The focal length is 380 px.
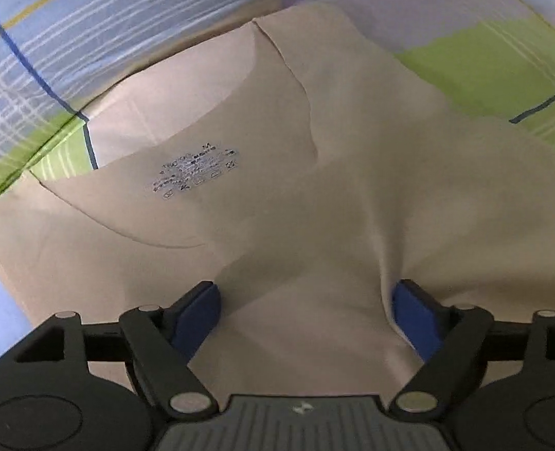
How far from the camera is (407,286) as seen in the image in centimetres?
12.8

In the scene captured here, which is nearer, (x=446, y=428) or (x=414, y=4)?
(x=446, y=428)

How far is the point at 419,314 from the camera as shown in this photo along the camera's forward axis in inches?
4.50

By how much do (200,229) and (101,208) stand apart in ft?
0.196

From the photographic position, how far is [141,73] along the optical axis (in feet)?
0.745

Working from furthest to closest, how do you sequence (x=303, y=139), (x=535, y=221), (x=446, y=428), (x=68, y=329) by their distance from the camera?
(x=303, y=139)
(x=535, y=221)
(x=68, y=329)
(x=446, y=428)

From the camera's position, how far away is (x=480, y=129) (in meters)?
0.162

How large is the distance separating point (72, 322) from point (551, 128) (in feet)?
0.735

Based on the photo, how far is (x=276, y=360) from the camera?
0.134 metres

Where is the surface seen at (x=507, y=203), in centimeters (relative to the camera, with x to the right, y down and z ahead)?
(9.5, -0.8, 14.0)

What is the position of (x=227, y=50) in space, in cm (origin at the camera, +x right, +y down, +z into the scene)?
(-3.3, -10.9, 22.5)

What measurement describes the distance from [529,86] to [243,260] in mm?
183

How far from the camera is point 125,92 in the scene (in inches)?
8.74

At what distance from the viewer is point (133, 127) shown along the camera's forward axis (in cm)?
20.7

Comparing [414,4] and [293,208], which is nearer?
[293,208]

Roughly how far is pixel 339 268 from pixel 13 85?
20.7 cm

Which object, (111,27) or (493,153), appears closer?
(493,153)

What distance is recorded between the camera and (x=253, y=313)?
143 mm

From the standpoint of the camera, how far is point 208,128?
0.195 meters

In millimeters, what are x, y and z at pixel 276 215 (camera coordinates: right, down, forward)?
(0, -4, 164)

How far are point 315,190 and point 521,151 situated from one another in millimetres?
100

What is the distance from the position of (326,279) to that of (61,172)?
0.166m

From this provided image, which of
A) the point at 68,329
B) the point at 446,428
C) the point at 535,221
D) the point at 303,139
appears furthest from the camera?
the point at 303,139
